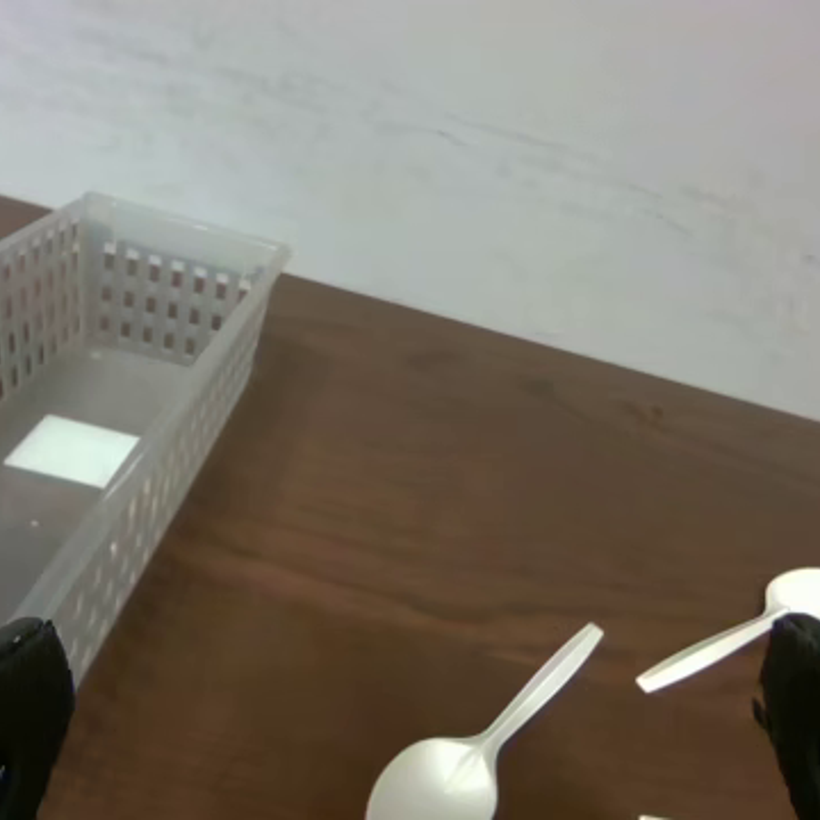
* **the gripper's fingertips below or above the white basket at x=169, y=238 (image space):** Below
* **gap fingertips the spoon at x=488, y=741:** 21.9 centimeters
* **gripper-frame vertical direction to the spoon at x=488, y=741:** Down
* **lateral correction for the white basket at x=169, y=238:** Left
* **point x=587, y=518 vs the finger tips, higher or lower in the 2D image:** Higher
